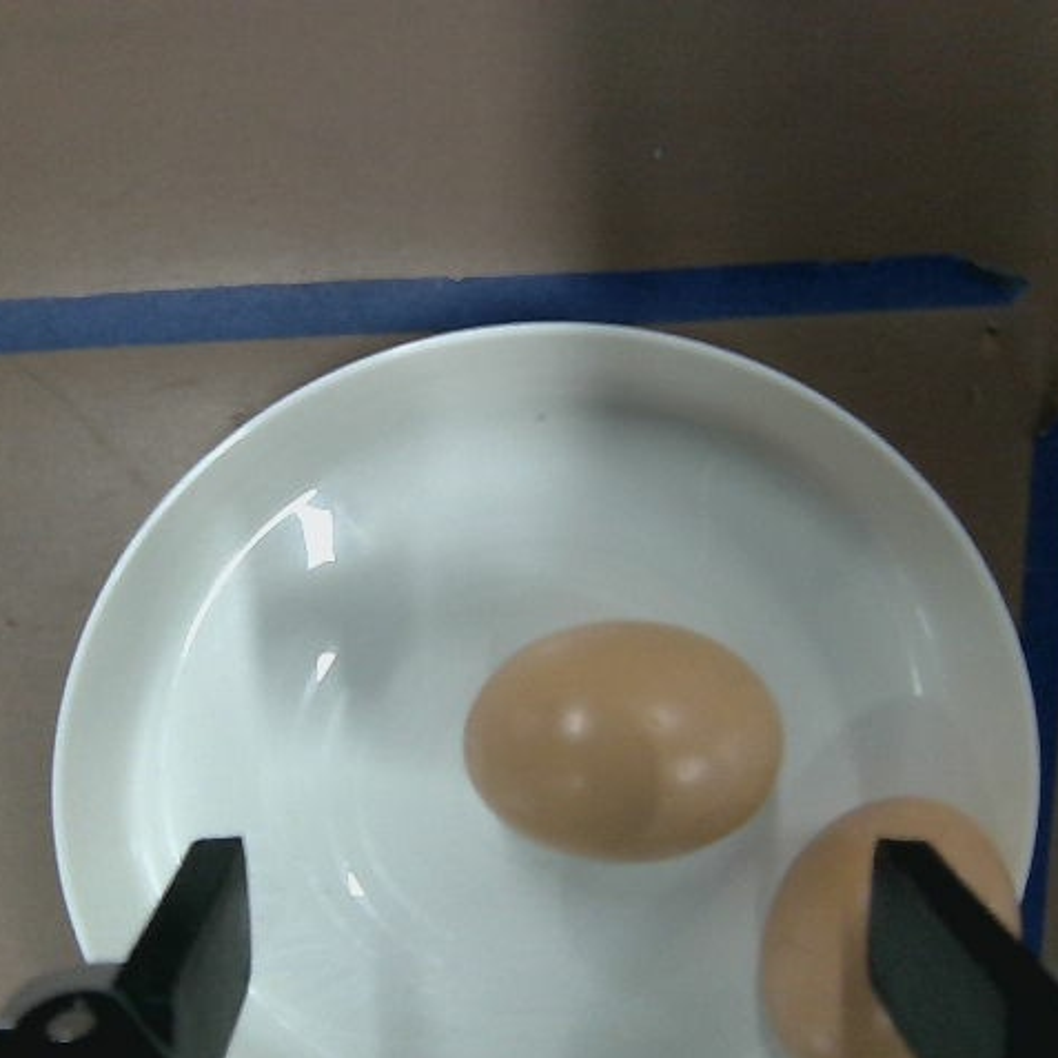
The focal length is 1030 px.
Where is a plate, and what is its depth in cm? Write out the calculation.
Location: (293, 557)
Edges: (65, 695), (1030, 695)
Span in the image = 1030 - 65 = 965 px
Actual span: about 17.9 cm
Depth = focal length * actual span / span in the image = 1030 * 17.9 / 965 = 19.1 cm
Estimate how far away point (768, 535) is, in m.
0.195
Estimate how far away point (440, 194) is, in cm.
19.2
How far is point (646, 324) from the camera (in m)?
0.196
